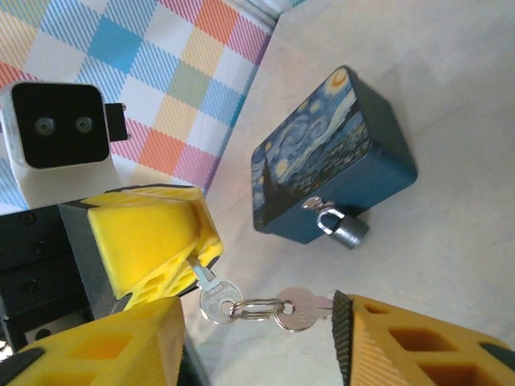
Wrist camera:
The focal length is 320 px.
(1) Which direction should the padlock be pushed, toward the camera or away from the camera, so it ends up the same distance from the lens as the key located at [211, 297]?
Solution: toward the camera
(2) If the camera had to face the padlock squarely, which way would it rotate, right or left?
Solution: right
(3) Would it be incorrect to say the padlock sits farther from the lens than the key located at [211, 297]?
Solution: no
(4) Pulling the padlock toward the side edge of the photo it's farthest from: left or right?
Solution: left
